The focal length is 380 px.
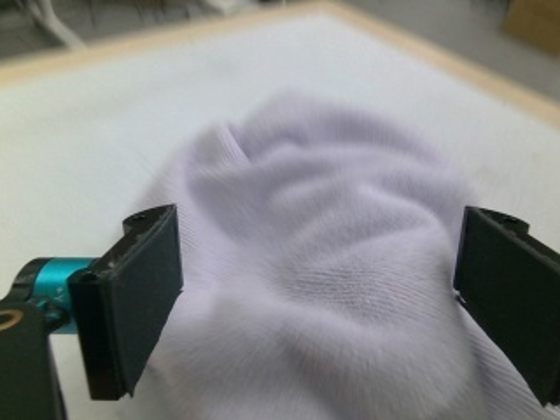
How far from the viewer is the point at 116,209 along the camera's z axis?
8.71 inches

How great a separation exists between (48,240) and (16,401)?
17.8 centimetres

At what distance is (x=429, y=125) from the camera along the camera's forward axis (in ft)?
1.08

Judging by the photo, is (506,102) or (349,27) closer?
(506,102)

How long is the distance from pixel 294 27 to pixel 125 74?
0.21 meters

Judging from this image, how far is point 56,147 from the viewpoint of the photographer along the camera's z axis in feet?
0.82

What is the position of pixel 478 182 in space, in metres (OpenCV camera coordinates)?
(0.149, -0.020, 0.283)

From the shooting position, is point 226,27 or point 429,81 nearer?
point 429,81

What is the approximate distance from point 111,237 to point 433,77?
350mm

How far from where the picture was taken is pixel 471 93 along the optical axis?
15.05 inches

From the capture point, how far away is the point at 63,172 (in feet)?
0.78

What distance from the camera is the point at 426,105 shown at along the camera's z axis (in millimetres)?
352

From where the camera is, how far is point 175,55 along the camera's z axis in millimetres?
356

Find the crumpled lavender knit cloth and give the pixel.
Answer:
(322, 254)

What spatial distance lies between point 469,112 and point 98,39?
1.77 m

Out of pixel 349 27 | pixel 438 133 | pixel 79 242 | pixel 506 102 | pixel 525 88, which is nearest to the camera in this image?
pixel 79 242

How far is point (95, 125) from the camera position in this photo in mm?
271

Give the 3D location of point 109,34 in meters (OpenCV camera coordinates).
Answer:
(-0.776, -0.800, 1.720)
